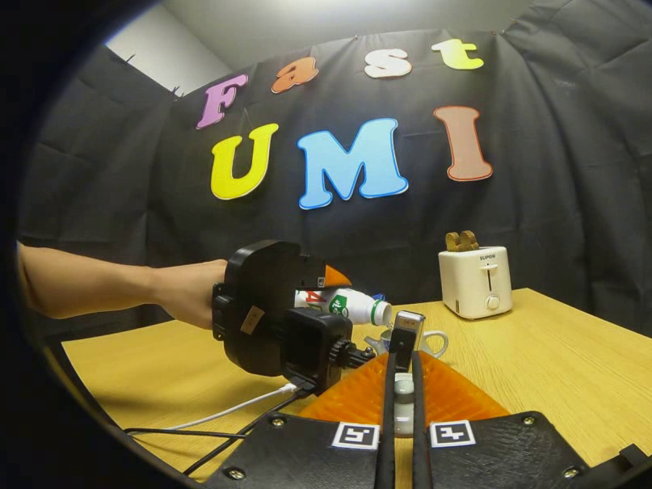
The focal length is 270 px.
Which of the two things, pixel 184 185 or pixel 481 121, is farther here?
pixel 184 185

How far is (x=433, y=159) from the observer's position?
70.5 cm

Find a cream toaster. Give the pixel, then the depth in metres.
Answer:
(476,281), 0.432 metres

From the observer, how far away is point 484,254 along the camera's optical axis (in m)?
0.429

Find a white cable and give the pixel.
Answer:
(232,411)

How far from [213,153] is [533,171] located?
1177mm

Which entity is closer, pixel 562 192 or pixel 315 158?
pixel 562 192

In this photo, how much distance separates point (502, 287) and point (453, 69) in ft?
3.176

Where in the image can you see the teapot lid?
(404, 403)

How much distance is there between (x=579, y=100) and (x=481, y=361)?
0.899m

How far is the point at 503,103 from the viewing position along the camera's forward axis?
62.2cm

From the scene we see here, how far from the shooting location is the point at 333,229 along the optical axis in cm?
78.0

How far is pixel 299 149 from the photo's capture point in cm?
83.5

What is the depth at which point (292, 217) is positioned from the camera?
0.819 m

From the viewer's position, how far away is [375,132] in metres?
0.767

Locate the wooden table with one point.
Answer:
(588,382)

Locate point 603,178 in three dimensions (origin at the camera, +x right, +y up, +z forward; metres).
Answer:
(0.698, 0.208, 0.341)

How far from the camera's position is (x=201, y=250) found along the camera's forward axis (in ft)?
3.006

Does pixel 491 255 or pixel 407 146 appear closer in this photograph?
pixel 491 255

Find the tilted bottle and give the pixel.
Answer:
(346,305)

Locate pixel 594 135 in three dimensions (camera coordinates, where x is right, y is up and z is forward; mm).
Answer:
(716, 370, 347)

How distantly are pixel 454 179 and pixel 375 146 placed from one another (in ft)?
0.920
